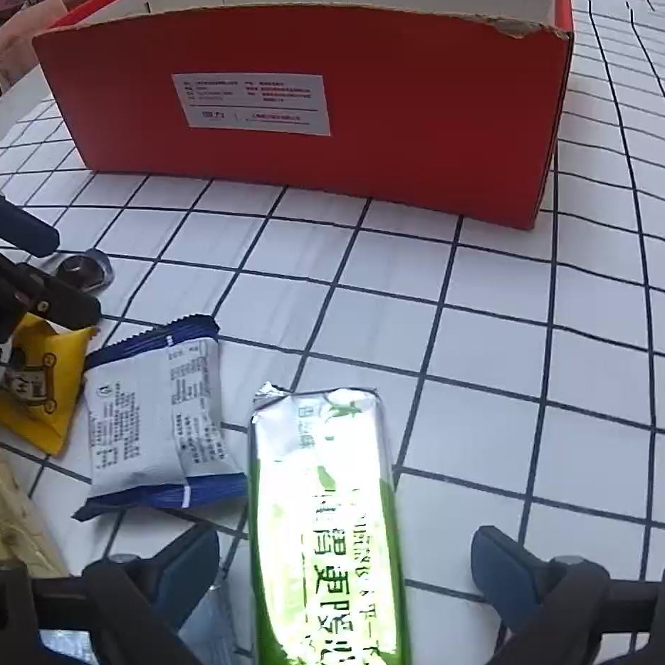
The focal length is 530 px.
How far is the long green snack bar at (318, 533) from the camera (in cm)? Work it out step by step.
Actual span ≈ 4.4 cm
Opposite edges: (251, 537), (397, 530)
Span in the image = sqrt((397 - 251)^2 + (537 - 530)^2) = 146 px
Distance = focal length * actual span / span in the image = 530 * 4.4 / 146 = 16.0 cm
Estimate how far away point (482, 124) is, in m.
0.193
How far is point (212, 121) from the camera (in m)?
0.236
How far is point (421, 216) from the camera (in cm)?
24.9
